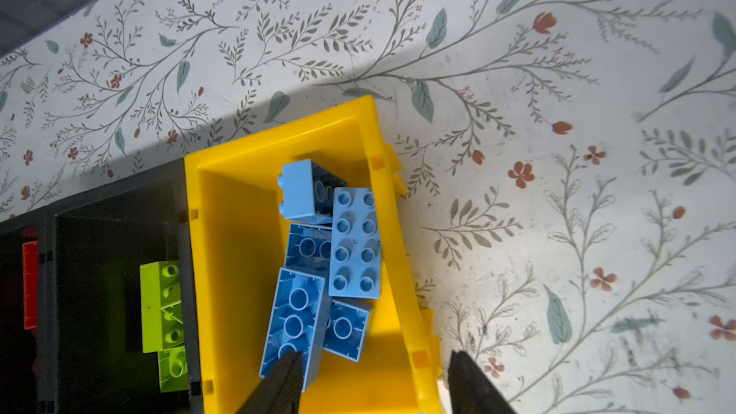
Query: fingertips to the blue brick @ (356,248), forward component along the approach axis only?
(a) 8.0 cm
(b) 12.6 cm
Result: (a) 8.0 cm
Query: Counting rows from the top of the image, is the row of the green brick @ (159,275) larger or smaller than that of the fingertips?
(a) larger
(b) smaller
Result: (b) smaller
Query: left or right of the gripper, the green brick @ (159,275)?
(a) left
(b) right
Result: (a) left
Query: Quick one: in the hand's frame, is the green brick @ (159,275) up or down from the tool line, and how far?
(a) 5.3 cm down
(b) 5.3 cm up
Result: (a) 5.3 cm down
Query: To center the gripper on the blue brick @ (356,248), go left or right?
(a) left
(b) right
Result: (a) left
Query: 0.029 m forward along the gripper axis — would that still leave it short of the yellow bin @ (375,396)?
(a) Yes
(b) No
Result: (a) Yes
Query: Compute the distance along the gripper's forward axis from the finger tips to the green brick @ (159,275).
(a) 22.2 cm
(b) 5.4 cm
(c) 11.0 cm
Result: (c) 11.0 cm
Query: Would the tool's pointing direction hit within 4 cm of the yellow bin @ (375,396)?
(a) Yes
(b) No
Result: (b) No
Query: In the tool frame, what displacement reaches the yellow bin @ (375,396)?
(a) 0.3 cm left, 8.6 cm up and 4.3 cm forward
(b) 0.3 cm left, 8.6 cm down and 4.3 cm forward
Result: (b) 0.3 cm left, 8.6 cm down and 4.3 cm forward
